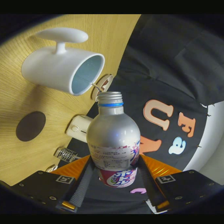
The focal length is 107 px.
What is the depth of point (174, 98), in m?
0.89
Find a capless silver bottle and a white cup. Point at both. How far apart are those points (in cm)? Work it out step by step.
Capless silver bottle: pixel (113, 137), depth ≈ 9.9 cm
White cup: pixel (61, 70), depth ≈ 8.6 cm
Difference across the image ≈ 9.1 cm
Depth difference = 9.9 - 8.6 = 1.3 cm
Total distance = √(difference across the image² + depth difference²) = √(9.1² + 1.3²) = 9.2 cm
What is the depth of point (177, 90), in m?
0.89
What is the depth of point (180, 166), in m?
0.85
